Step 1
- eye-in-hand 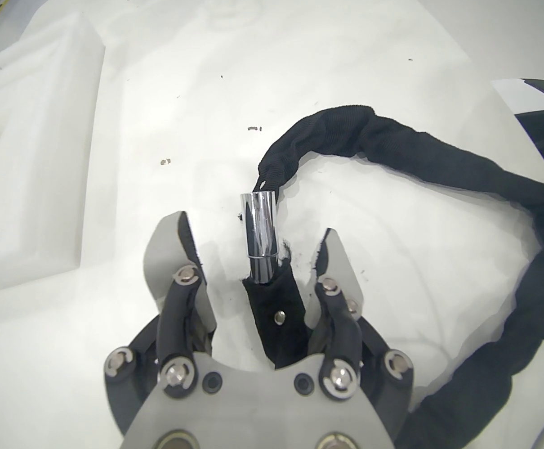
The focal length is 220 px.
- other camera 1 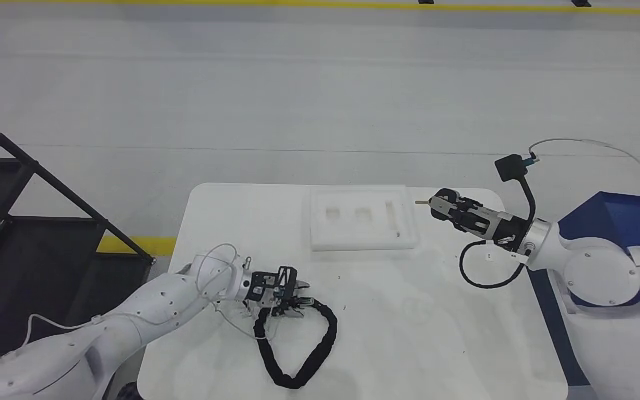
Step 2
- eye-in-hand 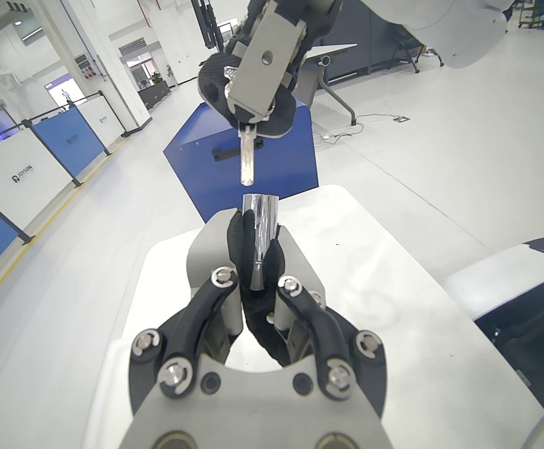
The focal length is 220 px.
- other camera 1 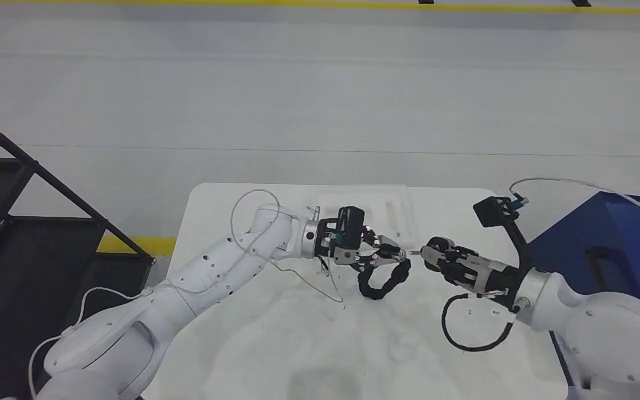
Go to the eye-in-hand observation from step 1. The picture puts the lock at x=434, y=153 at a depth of 14.1 cm.
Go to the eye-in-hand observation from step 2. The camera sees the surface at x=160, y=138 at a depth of 419.6 cm.
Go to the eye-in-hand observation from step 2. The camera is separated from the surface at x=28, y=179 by 255.7 cm.
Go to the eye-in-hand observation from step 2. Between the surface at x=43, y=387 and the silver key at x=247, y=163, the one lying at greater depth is the surface at x=43, y=387.
